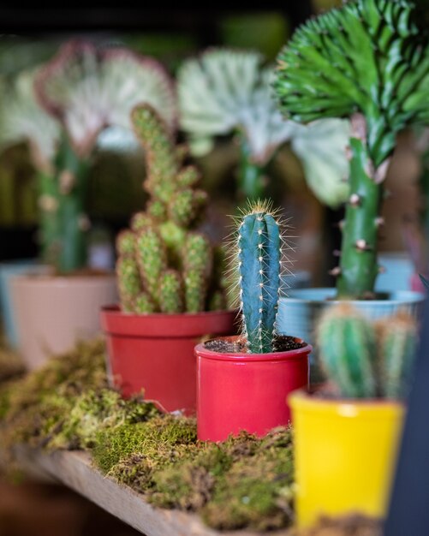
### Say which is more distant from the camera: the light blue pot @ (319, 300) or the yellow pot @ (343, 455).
the light blue pot

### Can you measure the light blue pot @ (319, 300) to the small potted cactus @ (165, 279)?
11.0 centimeters

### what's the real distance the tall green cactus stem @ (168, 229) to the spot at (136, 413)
13.4 centimeters

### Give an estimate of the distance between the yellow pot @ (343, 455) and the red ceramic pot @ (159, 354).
24.0 centimeters

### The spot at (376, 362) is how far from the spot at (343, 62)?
26.1 centimeters

